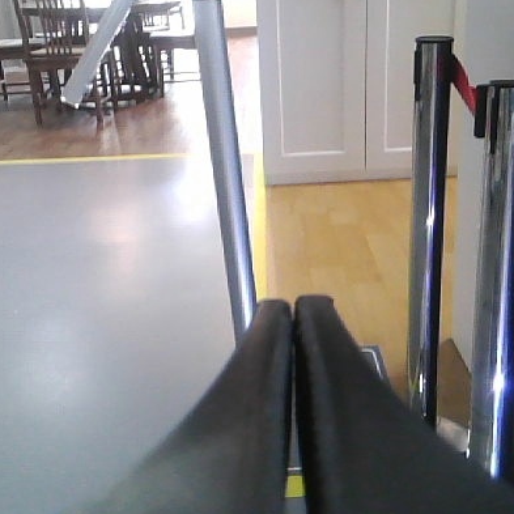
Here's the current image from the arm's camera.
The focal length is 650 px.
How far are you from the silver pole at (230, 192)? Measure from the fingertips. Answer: 0.390 meters
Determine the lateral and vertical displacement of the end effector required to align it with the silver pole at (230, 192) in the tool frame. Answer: 0.044 meters left, 0.126 meters down
